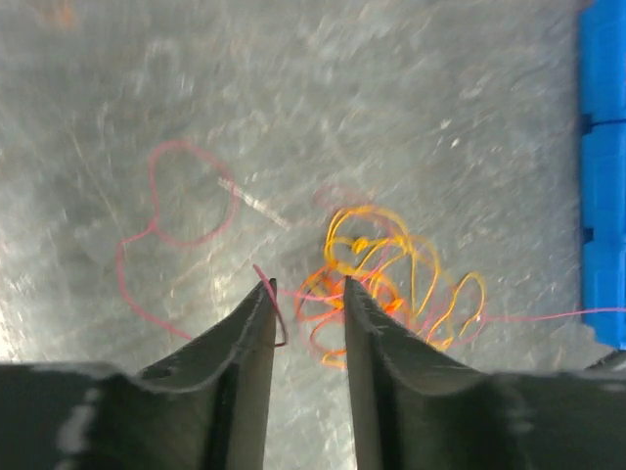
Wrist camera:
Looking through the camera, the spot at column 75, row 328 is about 26.8 centimeters away.
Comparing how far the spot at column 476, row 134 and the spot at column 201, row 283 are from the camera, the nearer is the spot at column 201, row 283.
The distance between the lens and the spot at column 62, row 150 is 25.4 centimeters.
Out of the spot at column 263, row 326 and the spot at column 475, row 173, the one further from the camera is the spot at column 475, row 173.
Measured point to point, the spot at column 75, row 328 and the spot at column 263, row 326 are 21.5 centimeters apart.
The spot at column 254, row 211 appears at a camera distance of 32.5 centimeters.
